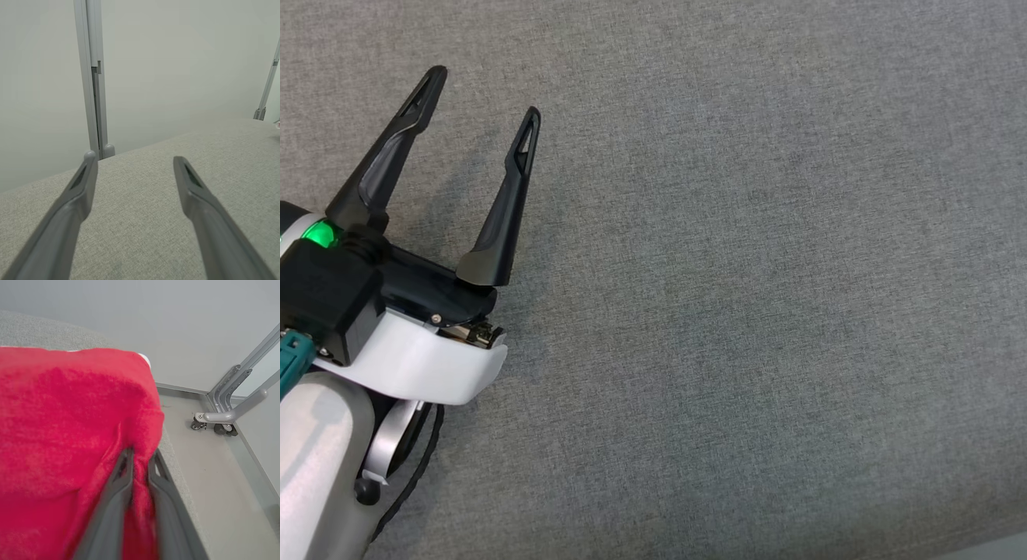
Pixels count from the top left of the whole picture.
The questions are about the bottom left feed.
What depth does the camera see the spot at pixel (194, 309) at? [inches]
roughly 20.7 inches
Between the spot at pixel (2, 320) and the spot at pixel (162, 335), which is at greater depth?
the spot at pixel (162, 335)
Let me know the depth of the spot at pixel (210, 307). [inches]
roughly 20.6 inches
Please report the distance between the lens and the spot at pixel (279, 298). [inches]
roughly 20.1 inches
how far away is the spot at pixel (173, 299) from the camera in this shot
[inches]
roughly 19.8 inches
